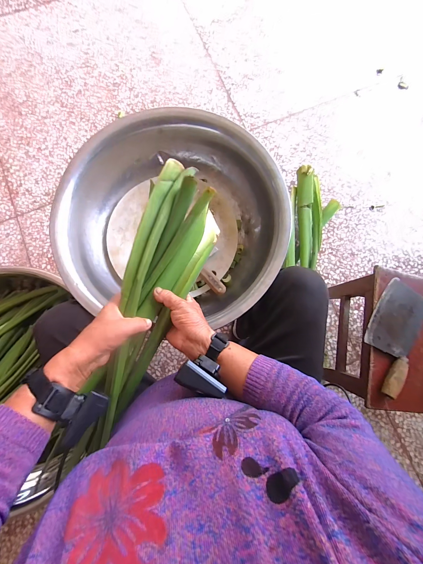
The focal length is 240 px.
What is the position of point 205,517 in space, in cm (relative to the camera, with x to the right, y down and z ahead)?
(-0.5, 18.4, 19.0)

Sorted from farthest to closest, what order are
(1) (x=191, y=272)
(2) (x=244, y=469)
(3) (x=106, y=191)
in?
(3) (x=106, y=191) > (1) (x=191, y=272) > (2) (x=244, y=469)

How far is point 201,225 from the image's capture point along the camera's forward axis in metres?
0.43

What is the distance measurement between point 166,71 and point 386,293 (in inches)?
47.54

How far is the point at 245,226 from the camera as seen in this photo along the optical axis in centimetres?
68.2

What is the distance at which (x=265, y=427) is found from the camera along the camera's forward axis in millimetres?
247

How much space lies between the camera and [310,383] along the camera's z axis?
0.32 meters

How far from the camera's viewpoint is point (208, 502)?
0.646 ft

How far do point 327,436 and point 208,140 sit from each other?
0.66 metres

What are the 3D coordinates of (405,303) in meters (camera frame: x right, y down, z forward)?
(0.459, 0.050, 0.574)

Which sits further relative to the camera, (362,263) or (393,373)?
(362,263)

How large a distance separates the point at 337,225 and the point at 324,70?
0.67 meters

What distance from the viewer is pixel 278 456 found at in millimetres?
211

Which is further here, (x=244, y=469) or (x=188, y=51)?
(x=188, y=51)

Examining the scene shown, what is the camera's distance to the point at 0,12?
42.54 inches

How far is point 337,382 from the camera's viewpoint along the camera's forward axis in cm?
71.3

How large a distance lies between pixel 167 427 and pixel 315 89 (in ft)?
4.34

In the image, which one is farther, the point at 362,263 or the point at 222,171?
the point at 362,263

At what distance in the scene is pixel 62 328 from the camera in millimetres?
492

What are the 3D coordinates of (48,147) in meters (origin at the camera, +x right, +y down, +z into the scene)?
(-0.678, -0.557, 1.008)

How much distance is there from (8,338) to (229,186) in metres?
0.81

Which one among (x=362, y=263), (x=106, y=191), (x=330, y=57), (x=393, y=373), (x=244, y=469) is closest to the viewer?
(x=244, y=469)

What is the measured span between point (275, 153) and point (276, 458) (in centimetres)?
105.8
